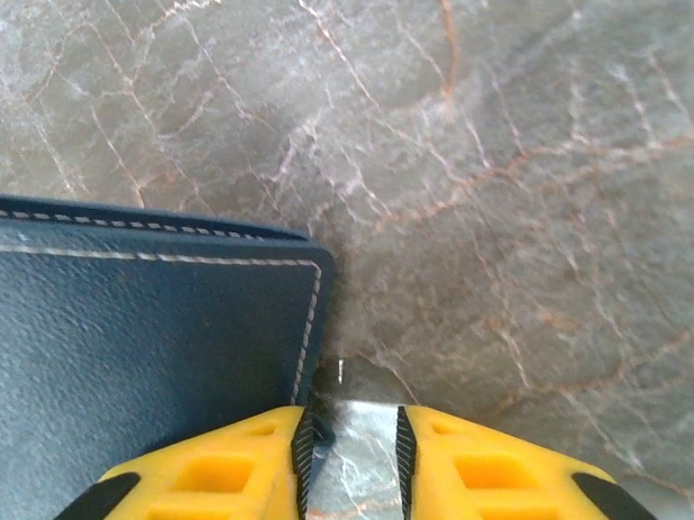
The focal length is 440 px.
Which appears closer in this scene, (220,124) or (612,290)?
(612,290)

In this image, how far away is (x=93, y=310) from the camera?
6.6 centimetres

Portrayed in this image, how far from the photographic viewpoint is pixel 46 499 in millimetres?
70

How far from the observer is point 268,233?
8.5cm

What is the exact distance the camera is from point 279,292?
0.260ft

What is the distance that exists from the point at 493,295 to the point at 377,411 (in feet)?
0.13

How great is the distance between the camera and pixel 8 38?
109 millimetres

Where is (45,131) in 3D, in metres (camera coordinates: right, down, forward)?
(-0.078, -0.033, 0.114)

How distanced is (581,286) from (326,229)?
47mm

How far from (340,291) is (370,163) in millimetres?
27

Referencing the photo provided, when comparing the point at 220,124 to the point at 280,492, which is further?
the point at 220,124

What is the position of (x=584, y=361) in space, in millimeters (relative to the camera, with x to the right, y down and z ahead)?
(42, 18, 76)

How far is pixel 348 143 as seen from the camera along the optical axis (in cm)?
8.1

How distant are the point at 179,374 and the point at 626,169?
3.12 inches

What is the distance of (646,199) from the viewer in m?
0.07

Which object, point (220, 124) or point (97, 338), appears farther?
point (220, 124)

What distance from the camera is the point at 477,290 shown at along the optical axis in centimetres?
8.0

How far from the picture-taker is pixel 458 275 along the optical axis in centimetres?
8.0

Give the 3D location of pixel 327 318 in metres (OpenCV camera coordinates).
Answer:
(-0.004, 0.013, 0.095)

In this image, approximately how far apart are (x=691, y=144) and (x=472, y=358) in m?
0.05

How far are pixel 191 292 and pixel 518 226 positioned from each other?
5.6 cm
